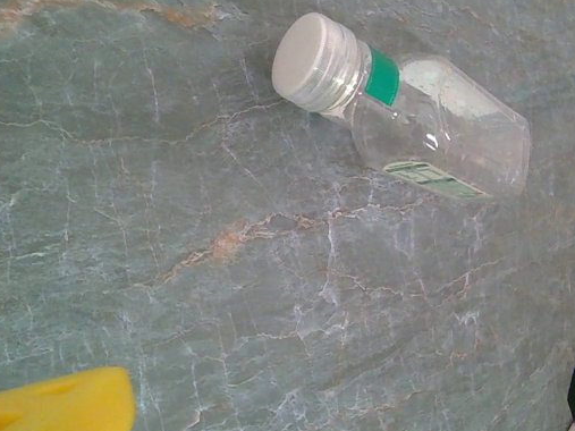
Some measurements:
[request] If the gripper visits the lone bottle at (440,133) and then comes home, is the homeward part of the trip rightward as seen from the wrist camera?
[reply] No
[request] Which direction, right or left in the image, do you nudge the lone bottle at (440,133) to move it farther from the white cap at (315,62)?
[reply] Right
